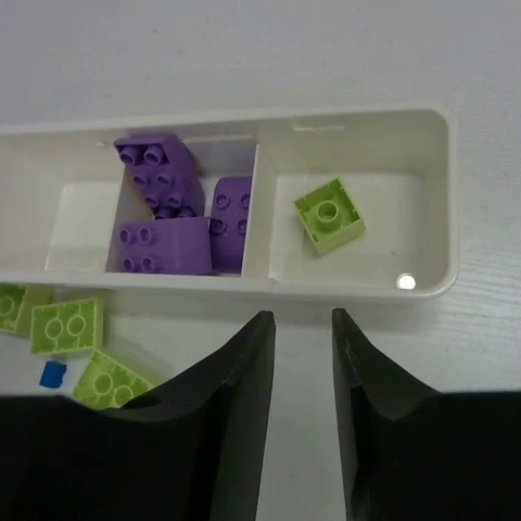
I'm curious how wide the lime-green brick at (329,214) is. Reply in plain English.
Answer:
I'd put it at 1.3 inches.
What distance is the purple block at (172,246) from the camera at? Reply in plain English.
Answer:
About 9.1 inches from the camera.
